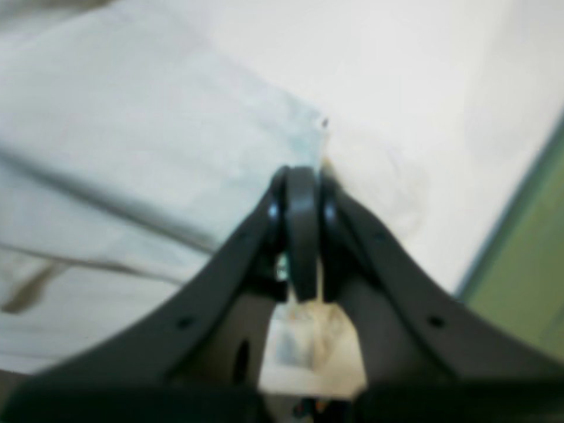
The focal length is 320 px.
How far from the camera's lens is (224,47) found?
0.533 ft

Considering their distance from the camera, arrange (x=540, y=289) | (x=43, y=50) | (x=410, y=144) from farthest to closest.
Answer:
1. (x=540, y=289)
2. (x=410, y=144)
3. (x=43, y=50)

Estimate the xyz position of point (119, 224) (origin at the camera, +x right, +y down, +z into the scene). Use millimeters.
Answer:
(-85, 7, 180)

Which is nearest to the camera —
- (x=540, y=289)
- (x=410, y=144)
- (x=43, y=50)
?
(x=43, y=50)

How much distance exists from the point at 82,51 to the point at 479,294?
31.3 cm

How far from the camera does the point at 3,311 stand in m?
0.182

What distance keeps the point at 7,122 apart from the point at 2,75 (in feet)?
0.065

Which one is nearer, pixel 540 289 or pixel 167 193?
pixel 167 193

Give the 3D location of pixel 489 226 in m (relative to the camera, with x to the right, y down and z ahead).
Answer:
(0.166, 0.012, 0.242)

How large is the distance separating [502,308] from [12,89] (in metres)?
0.368

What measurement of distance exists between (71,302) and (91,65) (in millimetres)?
125

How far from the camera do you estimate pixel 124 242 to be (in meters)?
0.184

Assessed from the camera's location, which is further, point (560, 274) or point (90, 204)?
point (560, 274)

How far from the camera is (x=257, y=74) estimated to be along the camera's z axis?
0.557 ft

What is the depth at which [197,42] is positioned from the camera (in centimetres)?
15.9

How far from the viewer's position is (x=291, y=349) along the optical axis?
23.6 cm

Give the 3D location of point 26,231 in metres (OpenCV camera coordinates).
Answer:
(-0.126, 0.010, 0.172)

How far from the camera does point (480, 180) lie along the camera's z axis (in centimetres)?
22.5

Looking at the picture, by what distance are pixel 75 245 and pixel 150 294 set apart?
0.048 m

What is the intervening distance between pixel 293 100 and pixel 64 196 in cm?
12.6

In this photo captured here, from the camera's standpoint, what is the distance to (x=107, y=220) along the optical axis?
179 millimetres

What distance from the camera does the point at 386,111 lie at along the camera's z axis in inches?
7.55
